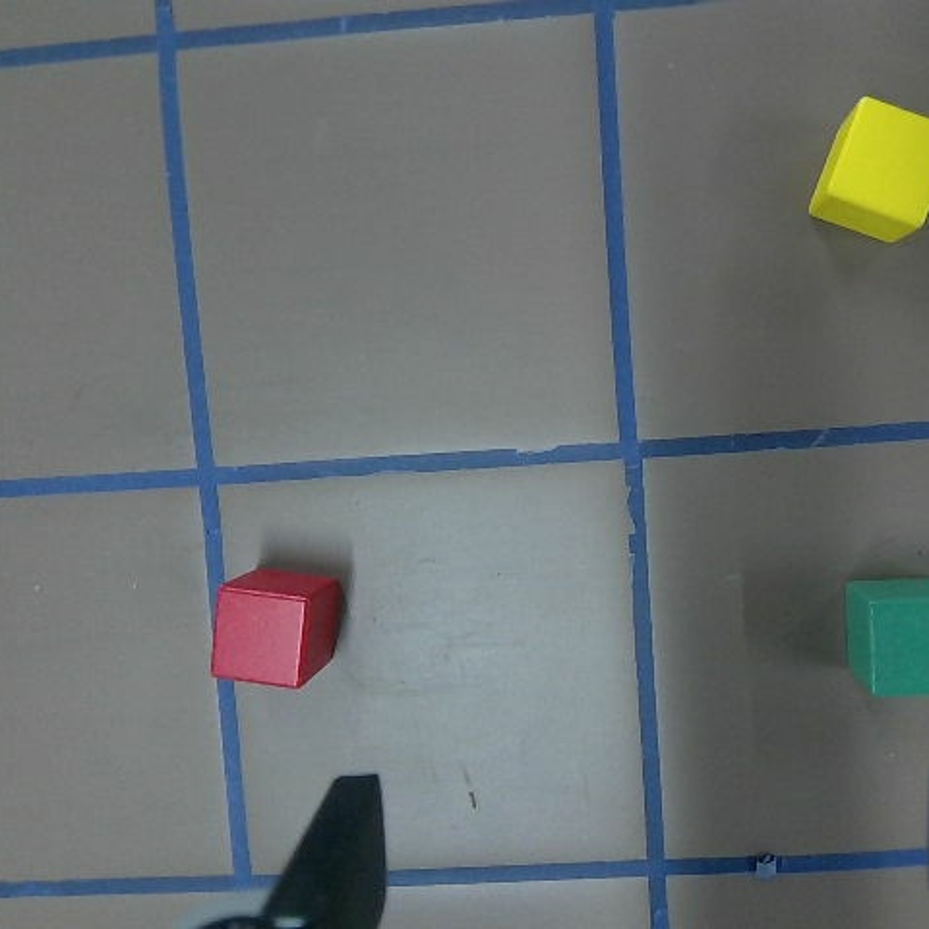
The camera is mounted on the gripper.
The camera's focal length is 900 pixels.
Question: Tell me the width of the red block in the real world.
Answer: ~6.5 cm

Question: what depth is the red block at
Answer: ~46.1 cm

